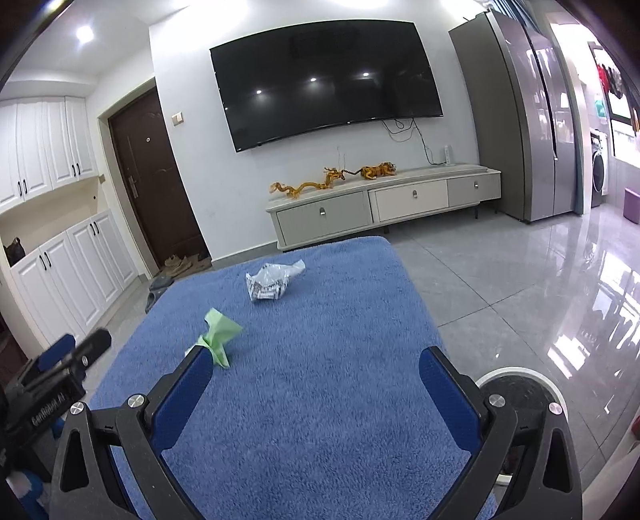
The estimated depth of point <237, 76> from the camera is 4 ft.
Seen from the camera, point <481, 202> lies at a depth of 6 ft.
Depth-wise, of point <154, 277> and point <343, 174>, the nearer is point <343, 174>.
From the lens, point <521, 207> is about 4 ft away.
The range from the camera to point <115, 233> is 6 ft.
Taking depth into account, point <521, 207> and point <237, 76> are 7 ft apart.
